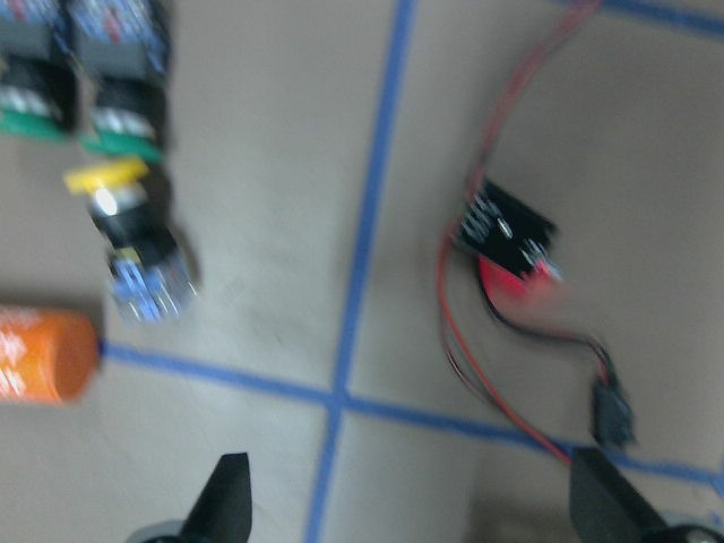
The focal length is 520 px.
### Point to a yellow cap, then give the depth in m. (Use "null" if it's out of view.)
(106, 179), 0.28 meters

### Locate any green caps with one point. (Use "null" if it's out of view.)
(113, 137)

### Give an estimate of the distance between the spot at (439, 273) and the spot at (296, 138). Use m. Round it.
0.11

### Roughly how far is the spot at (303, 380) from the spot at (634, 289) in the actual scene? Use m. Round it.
0.20

